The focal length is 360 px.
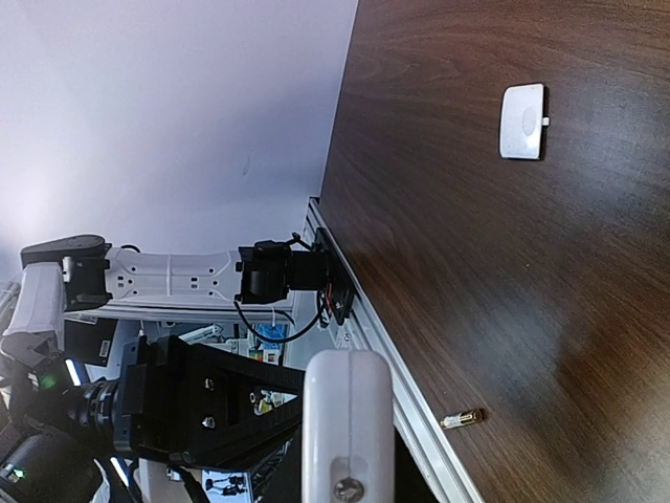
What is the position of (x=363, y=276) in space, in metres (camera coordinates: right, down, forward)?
(0.030, 0.034, 0.455)

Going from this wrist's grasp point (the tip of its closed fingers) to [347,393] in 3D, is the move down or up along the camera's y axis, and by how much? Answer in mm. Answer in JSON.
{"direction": "up", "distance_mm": 29}

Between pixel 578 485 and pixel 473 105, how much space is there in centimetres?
27.3

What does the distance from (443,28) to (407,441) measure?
407 mm

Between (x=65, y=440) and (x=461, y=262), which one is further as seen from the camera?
(x=461, y=262)

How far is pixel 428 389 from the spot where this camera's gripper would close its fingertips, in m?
0.229

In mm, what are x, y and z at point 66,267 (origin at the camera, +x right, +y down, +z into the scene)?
(-350, 23, 361)

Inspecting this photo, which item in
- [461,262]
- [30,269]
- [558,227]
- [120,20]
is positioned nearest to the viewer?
[558,227]

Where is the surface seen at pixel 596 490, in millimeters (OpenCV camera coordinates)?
(139, 130, 125)

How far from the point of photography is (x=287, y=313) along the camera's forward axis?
83.0 centimetres

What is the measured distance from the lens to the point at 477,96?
0.245m

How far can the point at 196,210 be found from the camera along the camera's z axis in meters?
0.672

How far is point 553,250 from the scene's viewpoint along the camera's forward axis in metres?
0.182

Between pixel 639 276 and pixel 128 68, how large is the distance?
722 mm

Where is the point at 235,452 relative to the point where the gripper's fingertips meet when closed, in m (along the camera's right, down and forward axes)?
(-0.054, 0.047, 0.061)

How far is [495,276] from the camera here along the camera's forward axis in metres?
0.228

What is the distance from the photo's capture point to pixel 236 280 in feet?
1.570

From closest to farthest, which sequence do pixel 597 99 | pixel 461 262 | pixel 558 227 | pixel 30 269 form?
pixel 597 99
pixel 558 227
pixel 461 262
pixel 30 269

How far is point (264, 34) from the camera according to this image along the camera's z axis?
20.83 inches

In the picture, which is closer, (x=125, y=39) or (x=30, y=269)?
(x=30, y=269)

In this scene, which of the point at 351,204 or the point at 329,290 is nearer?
the point at 351,204

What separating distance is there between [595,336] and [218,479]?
354.2cm

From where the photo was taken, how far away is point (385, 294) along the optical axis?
1.284 ft

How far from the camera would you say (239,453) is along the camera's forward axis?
0.155m

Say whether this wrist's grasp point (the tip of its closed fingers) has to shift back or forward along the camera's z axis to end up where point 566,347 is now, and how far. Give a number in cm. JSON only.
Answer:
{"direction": "forward", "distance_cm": 7.4}

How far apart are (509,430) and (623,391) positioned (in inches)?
3.62

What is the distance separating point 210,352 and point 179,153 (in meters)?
0.539
